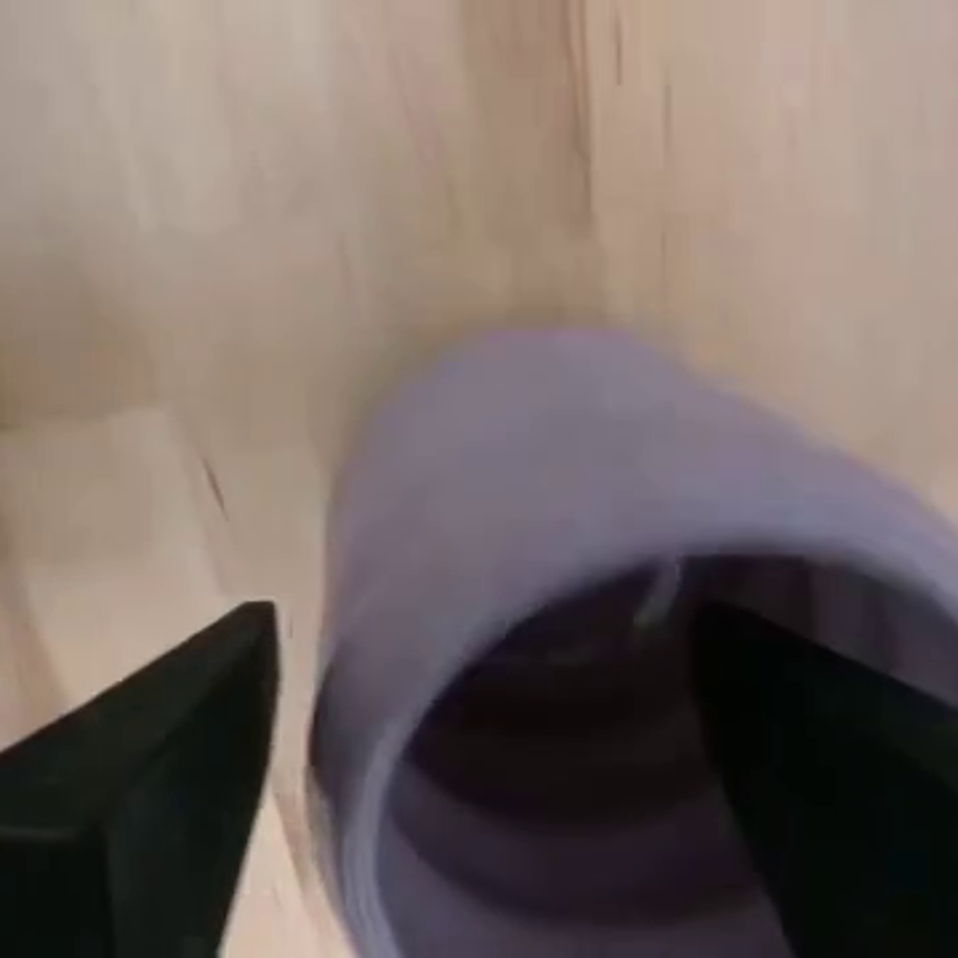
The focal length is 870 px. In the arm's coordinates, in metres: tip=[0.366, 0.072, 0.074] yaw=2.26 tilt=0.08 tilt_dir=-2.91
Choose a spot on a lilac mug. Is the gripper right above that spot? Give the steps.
Lilac mug: at (576, 493)
Spot straight below the gripper: (454, 468)
Gap right in the picture ≈ 0.003 m
Gap up in the picture ≈ 0.024 m (as if seen from straight overhead; perspective puts the point's pixel below the landing spot)
Picture right, in the arm's axes = (cos(yaw), sin(yaw)) = (cos(2.26), sin(2.26)) = (-0.636, 0.772)
Picture up, in the arm's axes = (-sin(yaw), cos(yaw)) = (-0.772, -0.636)
Move = gap right × picture right + gap up × picture up = 0.003 × (-0.636, 0.772) + 0.024 × (-0.772, -0.636) = (-0.020, -0.013) m
New position = tip + move = (0.366, 0.072) + (-0.020, -0.013) = (0.346, 0.059) m
Distance to move = √((-0.020)² + (-0.013)²) = 0.024 m
Lined up (within 0.02 m)? 0.024 ≥ 0.02, so no
